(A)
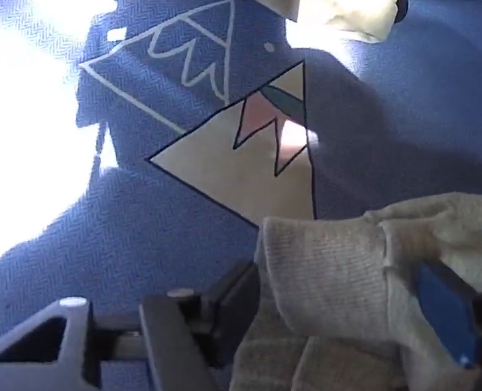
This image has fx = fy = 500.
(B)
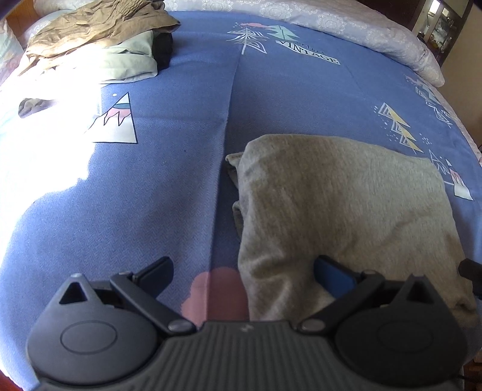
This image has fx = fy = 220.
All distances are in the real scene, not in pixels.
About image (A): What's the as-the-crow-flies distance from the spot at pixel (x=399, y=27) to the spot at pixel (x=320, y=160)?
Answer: It comes to 12.9 cm.
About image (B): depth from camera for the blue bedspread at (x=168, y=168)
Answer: 20.5 cm from the camera.
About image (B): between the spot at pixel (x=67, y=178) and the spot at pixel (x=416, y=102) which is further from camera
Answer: The spot at pixel (x=416, y=102) is the more distant one.
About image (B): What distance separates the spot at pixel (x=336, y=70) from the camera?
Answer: 40.3 cm from the camera.
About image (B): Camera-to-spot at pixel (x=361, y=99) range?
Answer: Somewhere near 35.3 cm.
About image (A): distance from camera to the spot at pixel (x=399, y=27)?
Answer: About 30.5 cm from the camera.
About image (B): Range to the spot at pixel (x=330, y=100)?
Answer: The spot at pixel (x=330, y=100) sits about 32.4 cm away.
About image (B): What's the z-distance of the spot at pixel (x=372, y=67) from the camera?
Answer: 48.5 cm, roughly.
